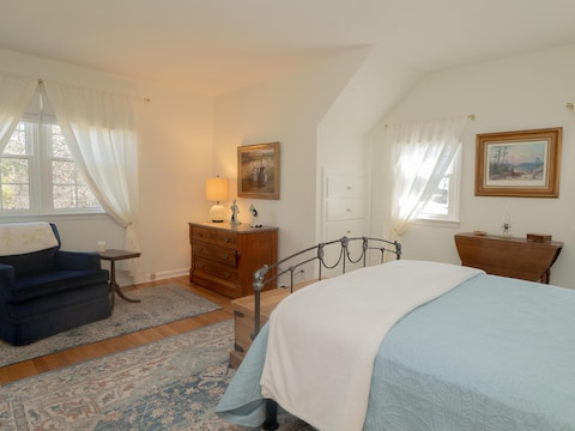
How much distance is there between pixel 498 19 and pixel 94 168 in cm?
450

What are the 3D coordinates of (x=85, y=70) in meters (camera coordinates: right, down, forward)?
(-2.35, -1.72, 4.55)

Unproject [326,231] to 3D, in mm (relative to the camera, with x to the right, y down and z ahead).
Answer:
(481, 195, 4305)

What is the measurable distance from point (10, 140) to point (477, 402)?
16.1 feet

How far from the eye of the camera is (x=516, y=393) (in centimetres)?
106

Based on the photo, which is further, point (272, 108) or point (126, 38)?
point (272, 108)

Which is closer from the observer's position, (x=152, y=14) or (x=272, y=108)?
(x=152, y=14)

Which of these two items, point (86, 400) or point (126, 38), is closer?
point (86, 400)

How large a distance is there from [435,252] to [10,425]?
3.93m

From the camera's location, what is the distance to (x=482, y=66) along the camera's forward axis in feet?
12.2

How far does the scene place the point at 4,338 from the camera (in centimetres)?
328

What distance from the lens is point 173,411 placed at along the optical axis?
2.22 m

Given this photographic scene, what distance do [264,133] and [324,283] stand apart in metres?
3.15

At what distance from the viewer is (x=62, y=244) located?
4.51 metres

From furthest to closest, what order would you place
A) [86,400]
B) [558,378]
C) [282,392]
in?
[86,400], [282,392], [558,378]

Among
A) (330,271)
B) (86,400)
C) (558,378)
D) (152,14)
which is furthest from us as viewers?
(330,271)

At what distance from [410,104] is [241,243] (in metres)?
2.65

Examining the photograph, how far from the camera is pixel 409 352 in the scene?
4.37 ft

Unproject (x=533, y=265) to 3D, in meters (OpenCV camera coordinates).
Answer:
(2.31, 0.47, 3.15)

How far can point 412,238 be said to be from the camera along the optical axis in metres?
4.38

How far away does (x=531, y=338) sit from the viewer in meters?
1.38

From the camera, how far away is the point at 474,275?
7.67 feet

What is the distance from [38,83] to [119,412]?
3704 mm
